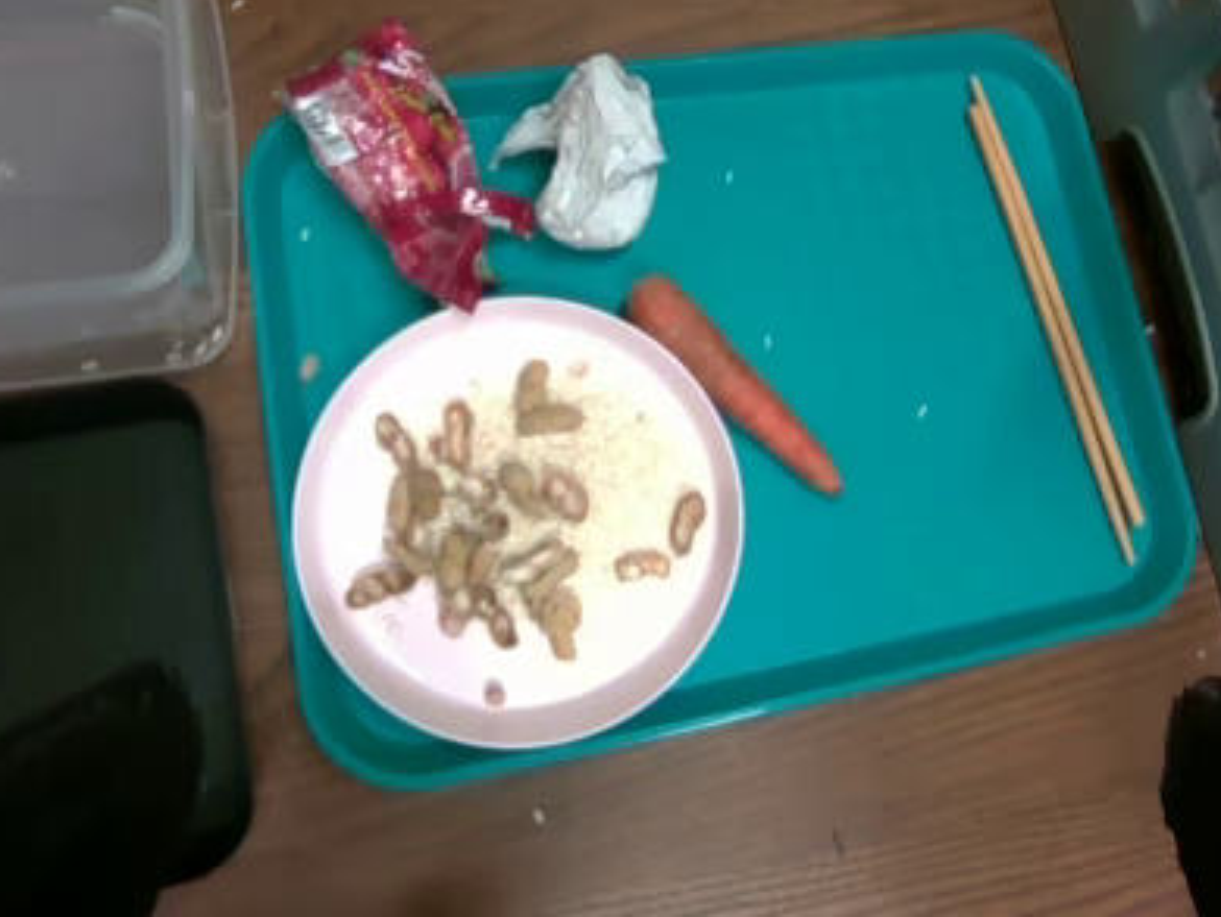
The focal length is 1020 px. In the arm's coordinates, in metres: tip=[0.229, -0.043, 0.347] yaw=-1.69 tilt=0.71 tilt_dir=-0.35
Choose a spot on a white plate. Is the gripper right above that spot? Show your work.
White plate: pixel (427, 671)
Going straight down, the gripper lands at: (525, 626)
Gap right in the image: about -0.039 m
Gap up in the image: about -0.018 m
Image right, in the arm's axes = (cos(yaw), sin(yaw)) = (cos(-1.69), sin(-1.69)) = (-0.119, -0.993)
Image up, in the arm's axes = (-sin(yaw), cos(yaw)) = (0.993, -0.119)
Move = gap right * image right + gap up * image up = -0.039 * (-0.119, -0.993) + (-0.018) * (0.993, -0.119) = (-0.013, 0.041) m
Target = tip + move = (0.229, -0.043) + (-0.013, 0.041) = (0.216, -0.002) m
Distance to move = sqrt((-0.013)^2 + 0.041^2) = 0.043 m
Lined up (within 0.02 m)? 0.043 >= 0.02, so no
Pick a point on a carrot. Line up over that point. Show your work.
Carrot: pixel (665, 311)
Going straight down, the gripper lands at: (525, 626)
Gap right in the image: about 0.054 m
Gap up in the image: about 0.135 m
Image right, in the arm's axes = (cos(yaw), sin(yaw)) = (cos(-1.69), sin(-1.69)) = (-0.119, -0.993)
Image up, in the arm's axes = (-sin(yaw), cos(yaw)) = (0.993, -0.119)
Move = gap right * image right + gap up * image up = 0.054 * (-0.119, -0.993) + 0.135 * (0.993, -0.119) = (0.128, -0.070) m
Target = tip + move = (0.229, -0.043) + (0.128, -0.070) = (0.357, -0.113) m
Distance to move = sqrt(0.128^2 + (-0.070)^2) = 0.146 m
Already lined up (within 0.02 m)? 0.146 >= 0.02, so no
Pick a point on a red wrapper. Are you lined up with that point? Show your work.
Red wrapper: pixel (364, 101)
Going straight down, the gripper lands at: (525, 626)
Gap right in the image: about -0.079 m
Gap up in the image: about 0.220 m
Image right, in the arm's axes = (cos(yaw), sin(yaw)) = (cos(-1.69), sin(-1.69)) = (-0.119, -0.993)
Image up, in the arm's axes = (-sin(yaw), cos(yaw)) = (0.993, -0.119)
Move = gap right * image right + gap up * image up = -0.079 * (-0.119, -0.993) + 0.220 * (0.993, -0.119) = (0.228, 0.052) m
Target = tip + move = (0.229, -0.043) + (0.228, 0.052) = (0.457, 0.009) m
Distance to move = sqrt(0.228^2 + 0.052^2) = 0.234 m
Lined up (within 0.02 m)? 0.234 >= 0.02, so no
